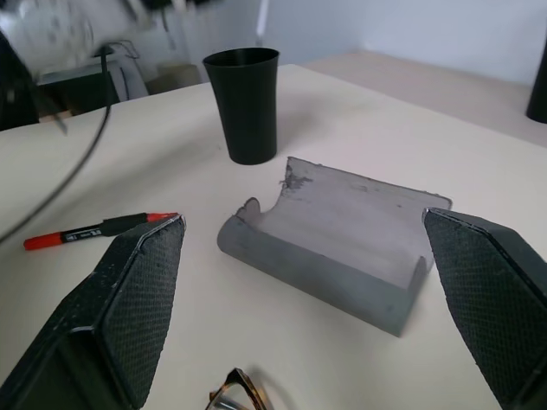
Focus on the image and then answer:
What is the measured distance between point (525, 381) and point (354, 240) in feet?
0.735

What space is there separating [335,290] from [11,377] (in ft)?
0.676

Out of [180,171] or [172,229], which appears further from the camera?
[180,171]

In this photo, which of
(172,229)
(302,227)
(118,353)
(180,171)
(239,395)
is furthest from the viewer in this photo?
(180,171)

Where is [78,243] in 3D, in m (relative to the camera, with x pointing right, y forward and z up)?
(-0.182, 0.315, -0.036)

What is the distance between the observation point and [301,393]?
0.188 m

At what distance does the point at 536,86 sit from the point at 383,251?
372 millimetres

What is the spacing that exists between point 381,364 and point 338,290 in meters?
0.054

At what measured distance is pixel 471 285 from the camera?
77 mm

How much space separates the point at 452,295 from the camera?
86mm

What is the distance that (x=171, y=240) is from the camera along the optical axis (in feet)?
0.294

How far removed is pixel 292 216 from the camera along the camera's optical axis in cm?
31.8

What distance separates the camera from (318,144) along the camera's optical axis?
439 millimetres

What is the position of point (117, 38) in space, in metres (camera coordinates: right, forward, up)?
(-0.131, 0.282, 0.139)

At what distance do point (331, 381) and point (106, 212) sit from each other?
27.6 centimetres

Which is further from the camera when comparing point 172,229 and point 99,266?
point 172,229

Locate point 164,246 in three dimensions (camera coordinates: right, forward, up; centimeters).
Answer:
(-2.7, 8.4, -1.0)

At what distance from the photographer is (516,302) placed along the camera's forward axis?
0.208 ft

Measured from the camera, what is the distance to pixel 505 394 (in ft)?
0.216

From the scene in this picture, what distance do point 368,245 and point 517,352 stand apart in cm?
21.8

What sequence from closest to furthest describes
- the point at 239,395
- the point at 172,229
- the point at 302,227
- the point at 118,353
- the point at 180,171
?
the point at 118,353, the point at 172,229, the point at 239,395, the point at 302,227, the point at 180,171

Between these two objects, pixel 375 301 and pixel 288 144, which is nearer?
pixel 375 301

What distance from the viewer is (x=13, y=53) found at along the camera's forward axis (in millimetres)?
250
